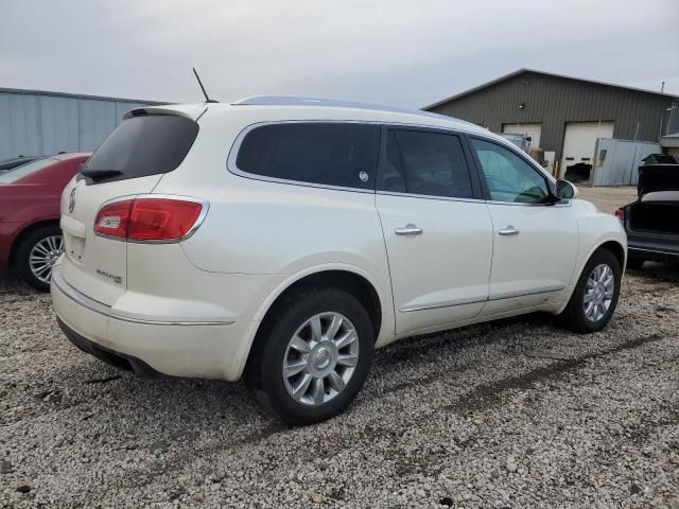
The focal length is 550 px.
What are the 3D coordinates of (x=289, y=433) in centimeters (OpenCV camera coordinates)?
(-27, 96, 298)

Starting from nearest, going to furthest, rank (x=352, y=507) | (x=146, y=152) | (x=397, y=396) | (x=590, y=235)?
(x=352, y=507)
(x=146, y=152)
(x=397, y=396)
(x=590, y=235)

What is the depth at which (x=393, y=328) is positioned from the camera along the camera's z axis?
334cm

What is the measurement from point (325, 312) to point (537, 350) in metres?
2.23

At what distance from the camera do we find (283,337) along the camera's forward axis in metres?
2.80

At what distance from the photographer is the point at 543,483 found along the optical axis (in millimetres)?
2600

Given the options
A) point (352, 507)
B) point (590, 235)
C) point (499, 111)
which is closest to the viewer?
point (352, 507)

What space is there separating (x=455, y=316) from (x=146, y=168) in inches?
84.3

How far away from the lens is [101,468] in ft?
8.59

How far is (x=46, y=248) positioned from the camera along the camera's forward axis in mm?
5680

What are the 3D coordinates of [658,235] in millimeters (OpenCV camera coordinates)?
(4111, -239, 7141)

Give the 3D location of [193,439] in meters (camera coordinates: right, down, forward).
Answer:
(-0.77, 0.97, 2.91)

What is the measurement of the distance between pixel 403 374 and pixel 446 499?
1359 mm

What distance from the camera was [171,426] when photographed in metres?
3.03

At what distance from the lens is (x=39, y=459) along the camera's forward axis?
105 inches

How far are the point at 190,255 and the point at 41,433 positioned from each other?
1.34 meters

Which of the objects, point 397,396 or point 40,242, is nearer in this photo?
point 397,396

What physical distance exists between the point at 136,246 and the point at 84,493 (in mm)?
1107

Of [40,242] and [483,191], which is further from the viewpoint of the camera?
[40,242]

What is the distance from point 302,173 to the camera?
2.96 m

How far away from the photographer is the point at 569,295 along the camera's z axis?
4.55 metres

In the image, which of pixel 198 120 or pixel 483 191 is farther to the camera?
pixel 483 191

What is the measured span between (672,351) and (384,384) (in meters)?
2.53
